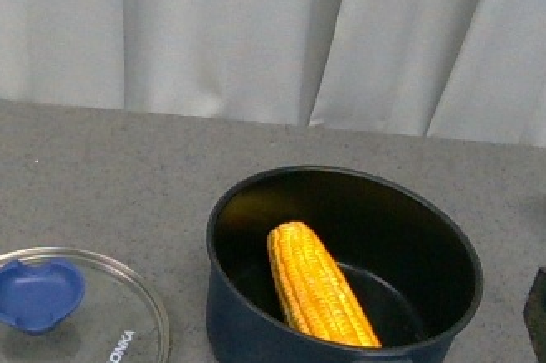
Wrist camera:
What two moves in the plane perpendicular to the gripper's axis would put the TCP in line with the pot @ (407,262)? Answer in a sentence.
The in-plane displacement from the gripper axis to the pot @ (407,262) amounts to 154 mm to the right and 236 mm down.

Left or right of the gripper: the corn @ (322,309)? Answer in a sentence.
With respect to the fingers, the corn @ (322,309) is located on the right.

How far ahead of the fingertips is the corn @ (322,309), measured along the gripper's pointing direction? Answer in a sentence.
The fingertips would draw level with the corn @ (322,309) after a forward move of 222 mm.

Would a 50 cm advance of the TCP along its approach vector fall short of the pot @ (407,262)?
Nope.

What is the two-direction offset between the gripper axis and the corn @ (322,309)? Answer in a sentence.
To center the corn @ (322,309) on the tool axis, the gripper moves 74 mm to the right and 206 mm down.

